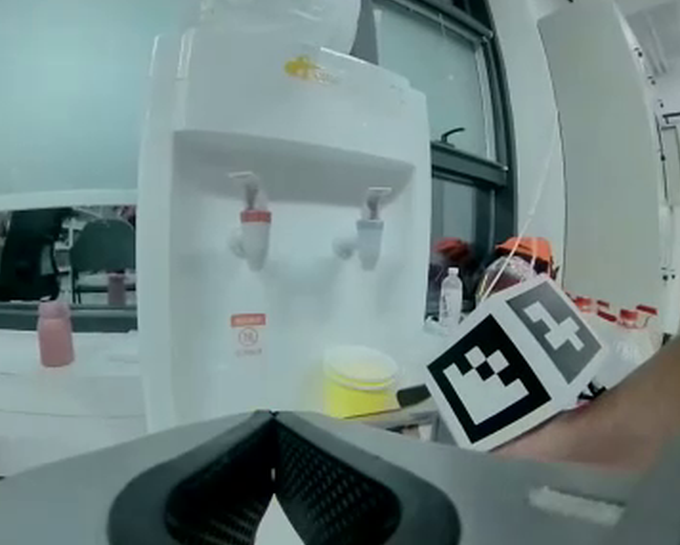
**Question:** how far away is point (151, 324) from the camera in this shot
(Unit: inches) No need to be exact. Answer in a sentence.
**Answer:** Point (151, 324) sits about 8 in away.

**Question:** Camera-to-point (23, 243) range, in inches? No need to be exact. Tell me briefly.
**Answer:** About 23 in.

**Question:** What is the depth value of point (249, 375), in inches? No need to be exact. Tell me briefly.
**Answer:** Estimated at 11 in.

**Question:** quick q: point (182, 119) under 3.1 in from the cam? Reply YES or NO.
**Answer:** NO

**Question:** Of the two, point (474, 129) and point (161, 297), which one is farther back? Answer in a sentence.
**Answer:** I'd go with point (474, 129).

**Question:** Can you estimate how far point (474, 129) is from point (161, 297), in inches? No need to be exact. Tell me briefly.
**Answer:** Best guess: 65 in.

